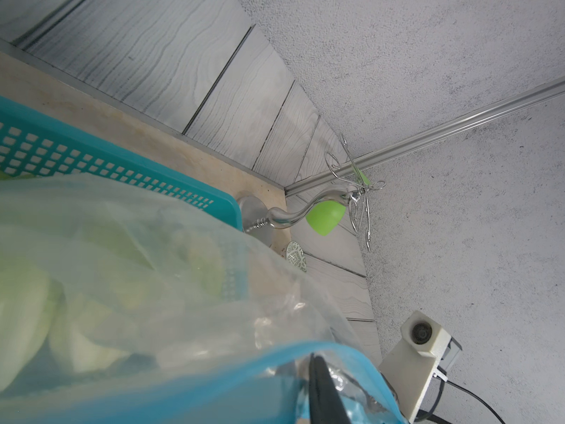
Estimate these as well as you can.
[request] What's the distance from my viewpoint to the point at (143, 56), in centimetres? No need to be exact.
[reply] 35 cm.
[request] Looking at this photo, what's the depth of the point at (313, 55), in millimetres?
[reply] 427 mm.
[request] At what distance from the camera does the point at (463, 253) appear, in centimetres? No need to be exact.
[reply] 60 cm.
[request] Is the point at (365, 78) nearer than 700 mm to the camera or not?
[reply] Yes.
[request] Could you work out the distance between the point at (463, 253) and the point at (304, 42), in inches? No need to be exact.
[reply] 24 in.
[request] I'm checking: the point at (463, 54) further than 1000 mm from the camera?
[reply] No.
